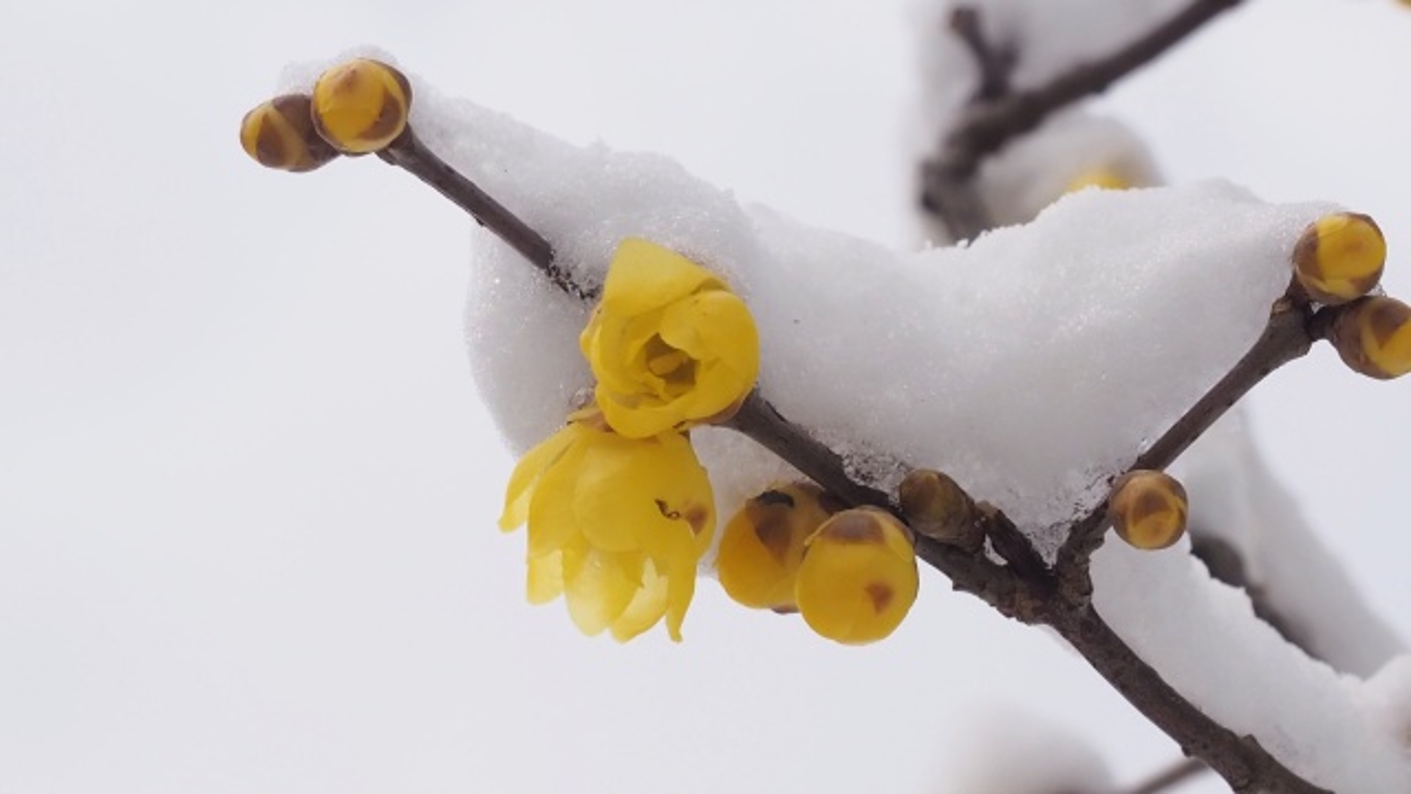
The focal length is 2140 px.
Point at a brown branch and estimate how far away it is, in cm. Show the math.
Position in the image: (1207, 411)
Opposite edges: (1057, 565), (1326, 307)
Span in pixels = √((1326 − 1057)² + (565 − 307)²) = 373 px
Physical span ≈ 3.2 cm
Depth = focal length × physical span ÷ span in pixels = 2140 × 3.2 ÷ 373 = 18.4 cm
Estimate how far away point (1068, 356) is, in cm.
19.9
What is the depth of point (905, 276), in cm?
20.8
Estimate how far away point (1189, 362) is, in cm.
19.7
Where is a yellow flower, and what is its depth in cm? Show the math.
Position in the image: (614, 526)
Opposite edges: (561, 431), (677, 640)
Span in pixels = √((677 − 561)² + (640 − 431)²) = 239 px
Physical span ≈ 2.0 cm
Depth = focal length × physical span ÷ span in pixels = 2140 × 2.0 ÷ 239 = 17.9 cm
